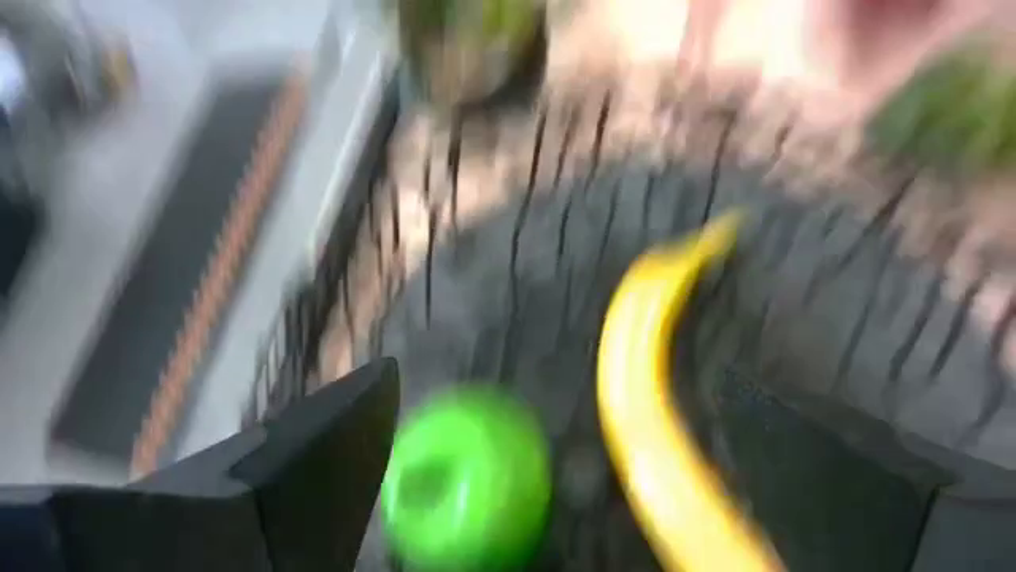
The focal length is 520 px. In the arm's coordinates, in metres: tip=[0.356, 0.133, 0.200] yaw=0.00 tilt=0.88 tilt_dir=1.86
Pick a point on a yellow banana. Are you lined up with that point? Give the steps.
Yellow banana: pixel (704, 539)
Spot straight below the gripper: (639, 472)
Gap right in the picture ≈ 0.022 m
Gap up in the picture ≈ -0.027 m
Picture right, in the arm's axes = (cos(yaw), sin(yaw)) = (cos(0.00), sin(0.00)) = (1.000, 0.000)
Picture up, in the arm's axes = (-sin(yaw), cos(yaw)) = (0.000, 1.000)
Move = gap right × picture right + gap up × picture up = 0.022 × (1.000, 0.000) + (-0.027) × (0.000, 1.000) = (0.022, -0.027) m
New position = tip + move = (0.356, 0.133) + (0.022, -0.027) = (0.378, 0.106) m
Distance to move = √(0.022² + (-0.027)²) = 0.035 m
Lined up (within 0.02 m)? 0.035 ≥ 0.02, so no
